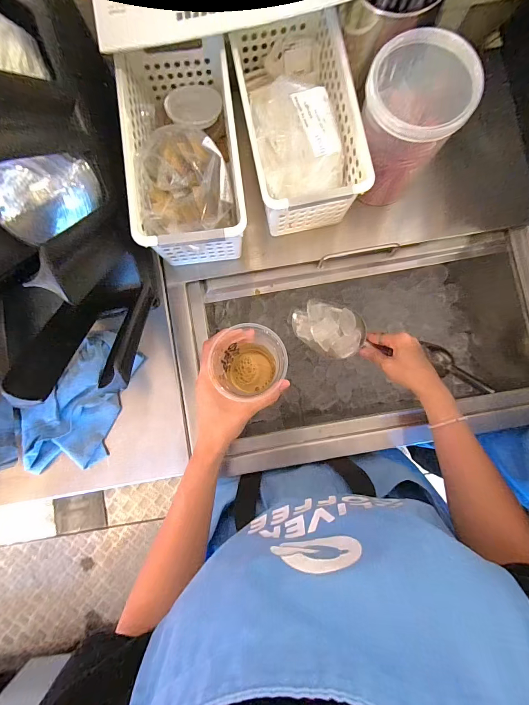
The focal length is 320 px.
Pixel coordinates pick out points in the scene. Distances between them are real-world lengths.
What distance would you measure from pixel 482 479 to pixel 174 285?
1.594 feet

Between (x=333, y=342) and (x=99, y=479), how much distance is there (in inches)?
16.47

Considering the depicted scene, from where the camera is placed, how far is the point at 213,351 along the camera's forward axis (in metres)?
0.387

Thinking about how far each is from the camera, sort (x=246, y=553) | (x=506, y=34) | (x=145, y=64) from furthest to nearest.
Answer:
(x=506, y=34)
(x=145, y=64)
(x=246, y=553)

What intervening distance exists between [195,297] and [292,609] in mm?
417

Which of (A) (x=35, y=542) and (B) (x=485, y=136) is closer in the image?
(B) (x=485, y=136)

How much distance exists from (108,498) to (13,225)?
121.4cm

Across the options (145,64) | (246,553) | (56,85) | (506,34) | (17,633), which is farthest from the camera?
(17,633)

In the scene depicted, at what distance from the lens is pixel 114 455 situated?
0.478 meters

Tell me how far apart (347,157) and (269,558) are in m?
0.459

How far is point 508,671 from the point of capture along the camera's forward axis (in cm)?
15.7

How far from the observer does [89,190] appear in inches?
14.11

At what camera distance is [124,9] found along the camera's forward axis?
35.8cm

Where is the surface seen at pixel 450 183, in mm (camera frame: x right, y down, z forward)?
(363, -330, 633)

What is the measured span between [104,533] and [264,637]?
136.4 cm

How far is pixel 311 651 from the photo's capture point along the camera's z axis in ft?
0.513

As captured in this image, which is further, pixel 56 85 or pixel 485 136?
pixel 485 136

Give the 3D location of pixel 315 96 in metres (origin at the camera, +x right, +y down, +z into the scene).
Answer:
(0.059, -0.296, 0.374)

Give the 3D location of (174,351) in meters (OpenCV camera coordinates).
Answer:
(-0.138, -0.002, 0.495)

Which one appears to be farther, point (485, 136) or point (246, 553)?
point (485, 136)

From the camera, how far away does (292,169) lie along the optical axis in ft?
1.349

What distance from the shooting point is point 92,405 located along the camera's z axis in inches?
18.44

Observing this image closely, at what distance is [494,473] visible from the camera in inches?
15.07
